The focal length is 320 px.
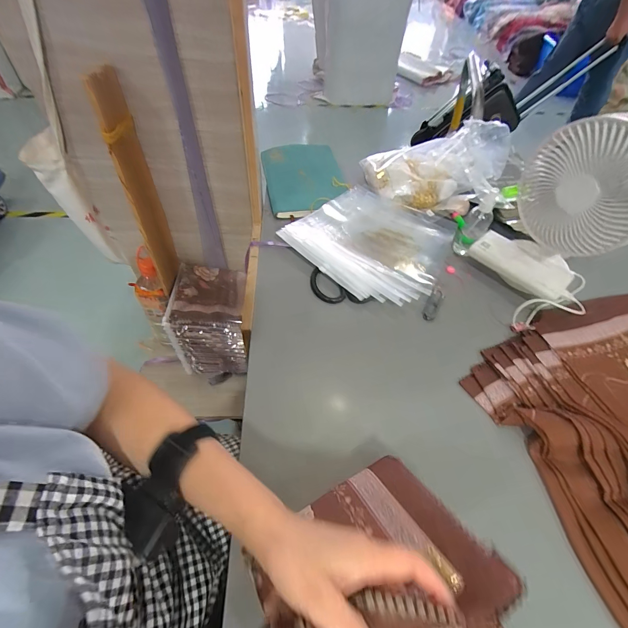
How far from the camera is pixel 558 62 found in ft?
6.27

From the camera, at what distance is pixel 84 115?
0.53 m

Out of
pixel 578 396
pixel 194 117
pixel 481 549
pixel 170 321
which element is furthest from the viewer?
pixel 170 321

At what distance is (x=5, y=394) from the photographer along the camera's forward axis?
21.3 centimetres

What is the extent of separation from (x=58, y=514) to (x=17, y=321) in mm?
152

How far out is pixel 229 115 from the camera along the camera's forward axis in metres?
0.55

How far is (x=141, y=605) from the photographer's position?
0.965 feet

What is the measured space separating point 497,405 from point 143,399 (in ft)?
1.45

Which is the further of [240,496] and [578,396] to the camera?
[578,396]

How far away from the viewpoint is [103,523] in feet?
0.77

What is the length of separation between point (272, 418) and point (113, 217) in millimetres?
607

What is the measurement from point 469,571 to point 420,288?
1.316ft

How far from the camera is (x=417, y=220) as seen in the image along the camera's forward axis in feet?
2.15

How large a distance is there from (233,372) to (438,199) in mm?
694

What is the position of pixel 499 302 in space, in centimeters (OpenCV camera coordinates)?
(32.9, -2.1, 56.3)

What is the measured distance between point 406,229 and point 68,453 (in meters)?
0.61

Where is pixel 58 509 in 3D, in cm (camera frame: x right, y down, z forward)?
(-16.7, 12.8, 20.7)

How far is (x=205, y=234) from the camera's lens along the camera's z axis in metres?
0.76

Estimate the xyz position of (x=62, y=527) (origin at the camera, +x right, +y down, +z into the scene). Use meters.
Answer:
(-0.162, 0.138, 0.204)

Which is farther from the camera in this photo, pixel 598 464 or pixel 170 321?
pixel 170 321

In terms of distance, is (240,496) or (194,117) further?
(194,117)

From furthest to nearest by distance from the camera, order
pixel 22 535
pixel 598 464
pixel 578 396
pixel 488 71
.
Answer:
pixel 488 71 > pixel 578 396 > pixel 598 464 > pixel 22 535

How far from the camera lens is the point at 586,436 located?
1.285 feet
